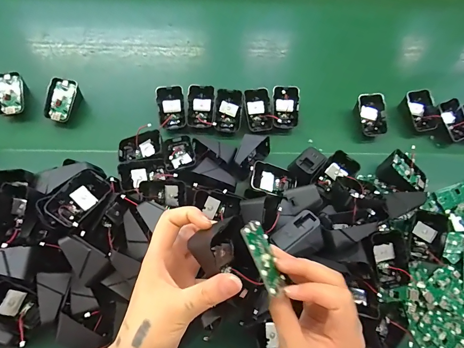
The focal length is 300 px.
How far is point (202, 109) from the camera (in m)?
0.479
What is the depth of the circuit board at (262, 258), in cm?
24.8
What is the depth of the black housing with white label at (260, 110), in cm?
48.9
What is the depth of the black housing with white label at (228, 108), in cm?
48.8
